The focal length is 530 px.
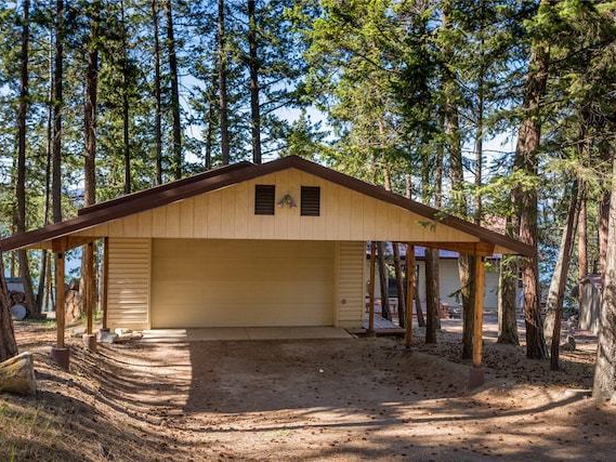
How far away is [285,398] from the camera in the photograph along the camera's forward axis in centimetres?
856

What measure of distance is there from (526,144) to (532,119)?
5.47ft

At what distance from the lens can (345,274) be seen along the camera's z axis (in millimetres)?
14448

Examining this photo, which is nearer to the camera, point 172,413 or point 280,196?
point 172,413

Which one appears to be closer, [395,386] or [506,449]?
[506,449]

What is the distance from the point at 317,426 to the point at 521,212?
6580 millimetres

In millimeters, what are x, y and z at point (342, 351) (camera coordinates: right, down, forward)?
(787, 2724, 12069)

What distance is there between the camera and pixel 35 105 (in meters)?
21.6

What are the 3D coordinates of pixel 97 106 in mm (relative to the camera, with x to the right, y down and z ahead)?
(-7195, -4266, 18363)

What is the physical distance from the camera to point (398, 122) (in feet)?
49.9

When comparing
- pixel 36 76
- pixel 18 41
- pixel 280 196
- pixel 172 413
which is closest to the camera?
pixel 172 413

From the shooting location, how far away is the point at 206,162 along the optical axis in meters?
20.7

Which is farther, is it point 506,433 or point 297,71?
point 297,71

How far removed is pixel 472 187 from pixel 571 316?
1578 cm

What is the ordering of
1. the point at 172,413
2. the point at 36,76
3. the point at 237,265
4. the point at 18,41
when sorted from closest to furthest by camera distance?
the point at 172,413, the point at 237,265, the point at 18,41, the point at 36,76

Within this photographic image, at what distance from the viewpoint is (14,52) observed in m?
17.2

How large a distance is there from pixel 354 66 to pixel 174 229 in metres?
7.72

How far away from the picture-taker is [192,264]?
14.0m

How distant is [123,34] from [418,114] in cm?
1077

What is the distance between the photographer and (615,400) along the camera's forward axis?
7330 millimetres

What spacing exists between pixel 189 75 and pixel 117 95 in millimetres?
2863

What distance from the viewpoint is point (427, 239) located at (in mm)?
9379

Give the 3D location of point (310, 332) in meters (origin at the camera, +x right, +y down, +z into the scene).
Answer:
(0.06, 2.62, 13.70)
